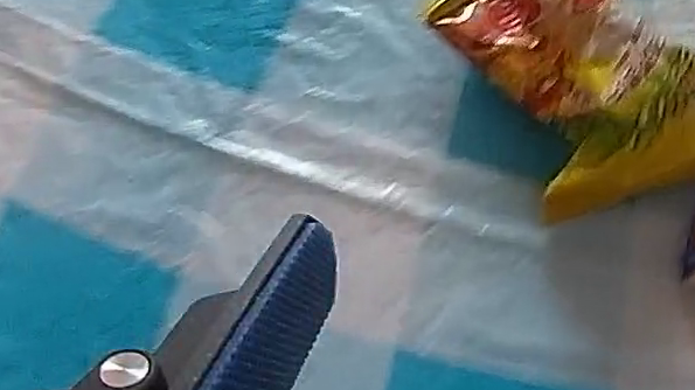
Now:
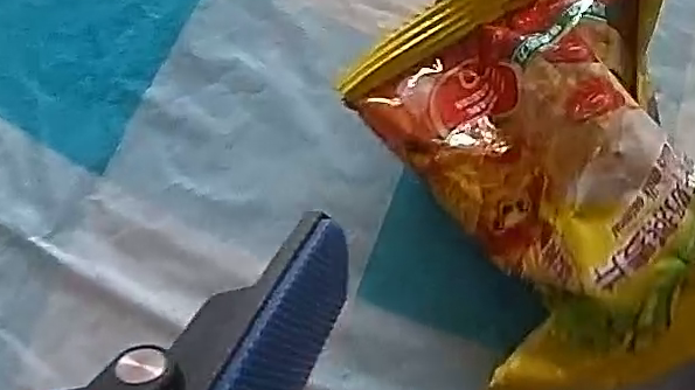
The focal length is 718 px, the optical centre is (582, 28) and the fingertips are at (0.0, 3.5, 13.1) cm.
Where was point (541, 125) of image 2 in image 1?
[559, 19]
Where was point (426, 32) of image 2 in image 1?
out of view
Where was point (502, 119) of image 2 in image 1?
[532, 25]
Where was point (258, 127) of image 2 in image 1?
[365, 52]
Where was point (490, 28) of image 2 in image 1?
out of view
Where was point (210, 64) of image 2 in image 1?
[323, 16]
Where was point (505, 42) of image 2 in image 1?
out of view
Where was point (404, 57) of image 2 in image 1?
out of view
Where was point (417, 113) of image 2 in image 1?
[476, 26]
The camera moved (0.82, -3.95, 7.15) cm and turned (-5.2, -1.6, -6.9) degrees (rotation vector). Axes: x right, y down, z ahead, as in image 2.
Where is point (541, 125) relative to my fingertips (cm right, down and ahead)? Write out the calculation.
In image 1: (559, 19)
Lens distortion: small
Without the rotation = (559, 19) rotated by (5.2, 1.6, 6.9) degrees = (584, -48)
Parallax in y = -48 - 125 = -173 px
Pixels from centre = -48 - 28 = -76 px
Depth = (focal length * move down - pixels from centre * move ahead) / parallax = (718 * (-3.95) - (-76) * 7.15) / (-173) = (-2836.1 - (-543.4)) / (-173) = -2292.7 / (-173) = 13.3 cm
Right of the camera = (x - centre x) * depth / focal length = (541 - 582) * 13.3 / 718 = -0.8 cm
Down from the camera = (y - centre y) * depth / focal length = (125 - 28) * 13.3 / 718 = 1.8 cm
From the fingertips = (right, down, depth) - fingertips = (-0.8, 1.8, 13.3) - (0.0, 3.5, 13.1) = (-0.8, -1.7, 0.2) cm
Between the fingers? maybe
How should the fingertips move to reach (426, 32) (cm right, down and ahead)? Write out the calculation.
In image 1: out of view, so can't triangulate
Estimated depth ~ 14.3 cm
Right of the camera = (x - centre x) * depth / focal length = (426 - 582) * 14.3 / 718 = -3.1 cm
Down from the camera = (y - centre y) * depth / focal length = (32 - 28) * 14.3 / 718 = 0.1 cm
From the fingertips = (right, down, depth) - fingertips = (-3.1, 0.1, 14.3) - (0.0, 3.5, 13.1) = (-3.1, -3.4, 1.2) cm
Between the fingers? no
